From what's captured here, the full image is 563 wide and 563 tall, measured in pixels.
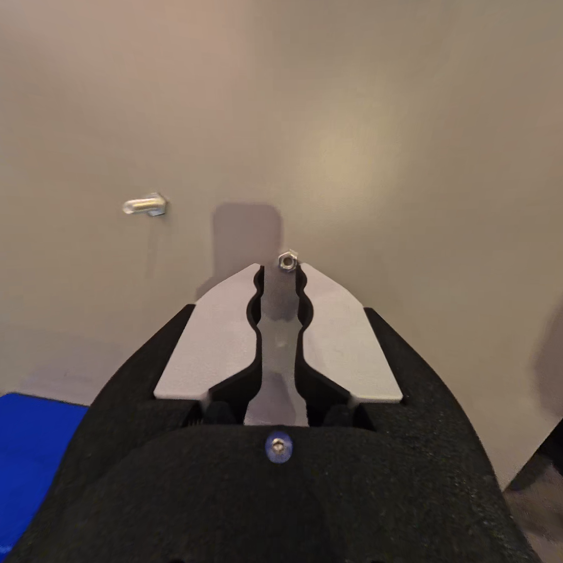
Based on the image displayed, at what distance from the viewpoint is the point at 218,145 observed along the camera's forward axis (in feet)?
0.498

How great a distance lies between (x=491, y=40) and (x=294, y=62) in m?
0.106

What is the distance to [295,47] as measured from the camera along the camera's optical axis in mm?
133

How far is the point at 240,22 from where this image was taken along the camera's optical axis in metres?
0.131

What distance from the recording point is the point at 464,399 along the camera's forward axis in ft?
0.675

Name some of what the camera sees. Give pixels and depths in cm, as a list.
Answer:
- grey table (365, 152): 14.9 cm
- small silver hex nut (287, 262): 17.5 cm
- silver bolt (145, 204): 14.8 cm

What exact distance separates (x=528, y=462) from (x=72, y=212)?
2.165 ft

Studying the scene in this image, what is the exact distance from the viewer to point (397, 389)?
0.214 feet

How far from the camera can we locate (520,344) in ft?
0.611

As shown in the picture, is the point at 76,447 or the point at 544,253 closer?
the point at 76,447

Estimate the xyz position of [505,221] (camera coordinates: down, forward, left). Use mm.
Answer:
(-40, 158, -149)

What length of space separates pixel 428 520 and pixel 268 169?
16.5 centimetres

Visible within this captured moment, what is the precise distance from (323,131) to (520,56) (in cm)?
11.0

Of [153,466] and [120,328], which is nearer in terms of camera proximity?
[153,466]

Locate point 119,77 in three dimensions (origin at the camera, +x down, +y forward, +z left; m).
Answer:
(-0.123, 0.142, 0.098)

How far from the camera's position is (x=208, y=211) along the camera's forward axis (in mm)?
166

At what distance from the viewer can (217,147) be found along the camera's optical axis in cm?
15.3

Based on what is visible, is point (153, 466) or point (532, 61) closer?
point (153, 466)
